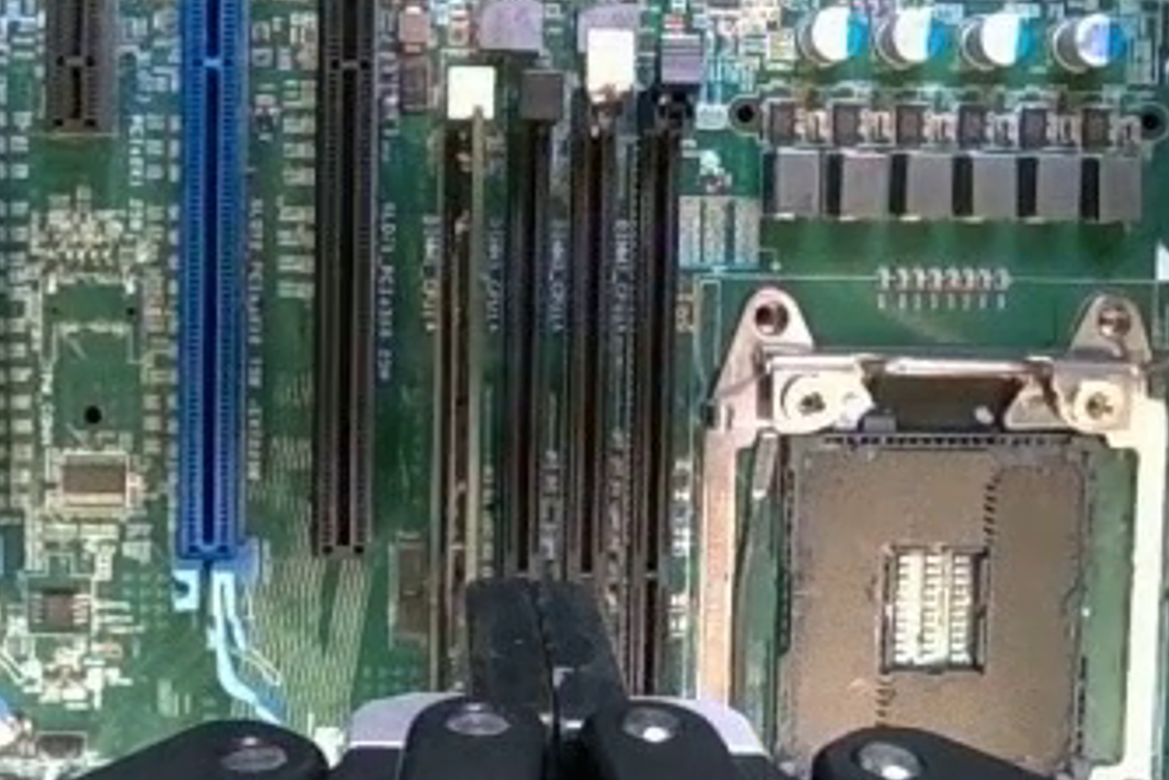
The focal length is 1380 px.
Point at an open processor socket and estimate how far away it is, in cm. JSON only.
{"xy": [936, 592], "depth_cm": 22.3}
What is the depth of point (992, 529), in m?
0.22
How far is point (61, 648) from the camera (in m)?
0.22
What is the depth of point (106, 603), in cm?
22.1
